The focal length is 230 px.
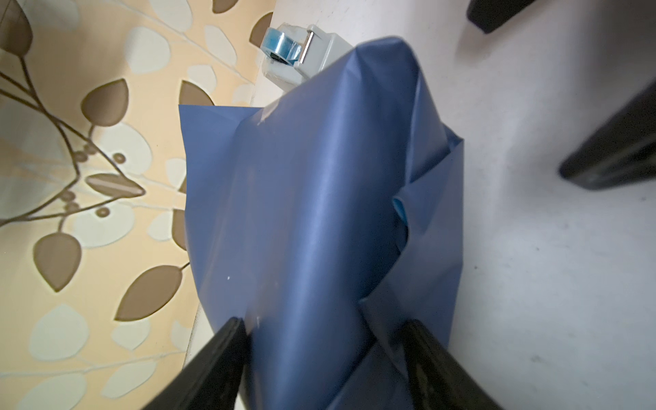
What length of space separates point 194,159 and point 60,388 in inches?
18.68

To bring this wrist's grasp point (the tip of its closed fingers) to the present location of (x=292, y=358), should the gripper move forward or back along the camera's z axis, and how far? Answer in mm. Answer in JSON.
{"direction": "back", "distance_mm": 26}

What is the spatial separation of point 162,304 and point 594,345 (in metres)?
0.565

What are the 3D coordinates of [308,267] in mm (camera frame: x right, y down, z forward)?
(-6, 18, 71)

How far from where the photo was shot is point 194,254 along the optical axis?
0.185 metres

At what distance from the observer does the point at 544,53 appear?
4.02 inches

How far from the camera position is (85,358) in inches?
15.02

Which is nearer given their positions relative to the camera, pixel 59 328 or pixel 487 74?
pixel 487 74

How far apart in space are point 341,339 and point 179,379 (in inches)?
1.87

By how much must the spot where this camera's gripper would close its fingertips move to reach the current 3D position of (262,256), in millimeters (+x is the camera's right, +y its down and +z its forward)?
(-26, -31, 0)

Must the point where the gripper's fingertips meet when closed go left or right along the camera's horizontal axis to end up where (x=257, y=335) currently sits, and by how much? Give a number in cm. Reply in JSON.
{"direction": "left", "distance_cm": 2.5}

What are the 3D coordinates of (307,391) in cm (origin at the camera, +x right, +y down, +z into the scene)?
(-0.6, 5.3, 6.9)

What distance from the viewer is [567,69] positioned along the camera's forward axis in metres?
0.095

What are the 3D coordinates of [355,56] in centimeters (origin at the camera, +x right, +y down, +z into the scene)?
(0.9, -4.5, 7.5)

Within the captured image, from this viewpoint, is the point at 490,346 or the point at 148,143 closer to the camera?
the point at 490,346

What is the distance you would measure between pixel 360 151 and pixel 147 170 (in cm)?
48.7

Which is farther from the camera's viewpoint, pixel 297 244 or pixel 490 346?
pixel 490 346

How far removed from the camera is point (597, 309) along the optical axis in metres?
0.075

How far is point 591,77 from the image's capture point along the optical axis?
0.088m

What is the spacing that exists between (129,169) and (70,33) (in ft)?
0.666

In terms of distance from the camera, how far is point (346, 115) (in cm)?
7.4

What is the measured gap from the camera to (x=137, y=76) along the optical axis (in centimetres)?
40.3

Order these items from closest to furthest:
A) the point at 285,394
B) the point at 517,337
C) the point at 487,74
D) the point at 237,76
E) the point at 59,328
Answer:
1. the point at 285,394
2. the point at 517,337
3. the point at 487,74
4. the point at 59,328
5. the point at 237,76

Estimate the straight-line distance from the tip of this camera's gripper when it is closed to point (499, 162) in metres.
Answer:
0.107

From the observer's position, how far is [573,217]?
8.4cm

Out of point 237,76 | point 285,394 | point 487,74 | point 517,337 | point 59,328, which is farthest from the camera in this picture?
point 237,76

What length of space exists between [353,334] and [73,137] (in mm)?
520
